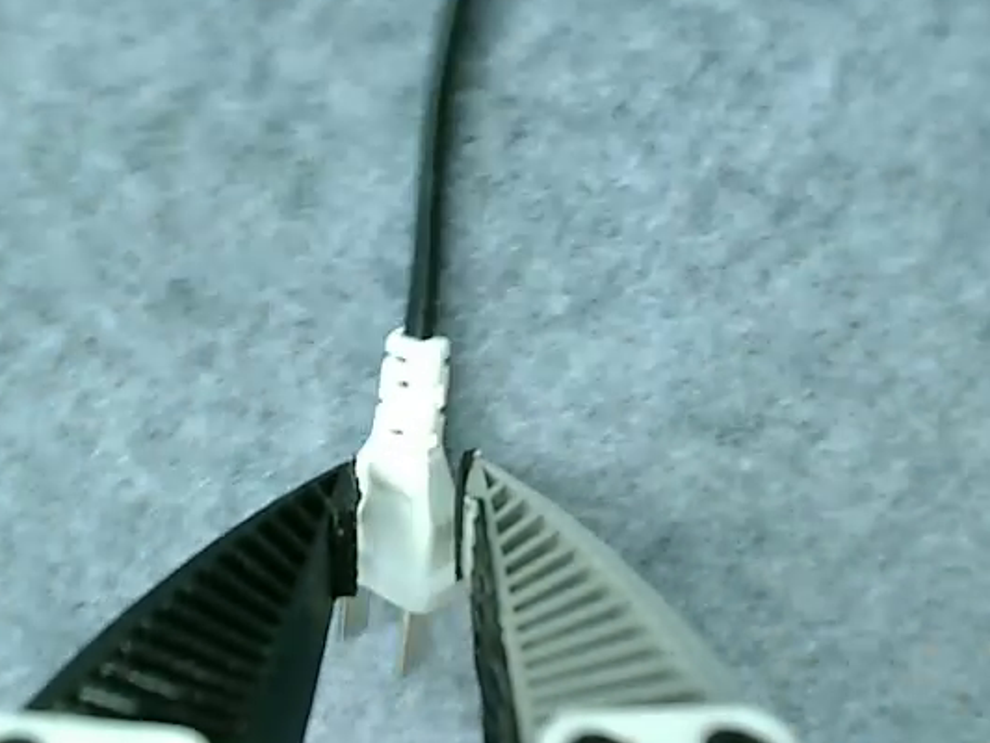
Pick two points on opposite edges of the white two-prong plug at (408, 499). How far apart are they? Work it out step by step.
Real size ≈ 1.4 cm
Edges: (360, 495), (454, 504)
Apparent size = √((454 − 360)² + (504 − 495)²) = 94 px
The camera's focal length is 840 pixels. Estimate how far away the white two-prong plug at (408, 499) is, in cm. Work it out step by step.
Depth = focal length × real size / apparent size = 840 × 1.4 / 94 = 12.5 cm
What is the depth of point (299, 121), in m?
0.110
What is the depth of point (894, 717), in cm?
15.1
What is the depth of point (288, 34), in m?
0.105
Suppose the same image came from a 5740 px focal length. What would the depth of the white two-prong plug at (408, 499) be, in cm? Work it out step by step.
Depth = focal length × real size / apparent size = 5740 × 1.4 / 94 = 85.5 cm
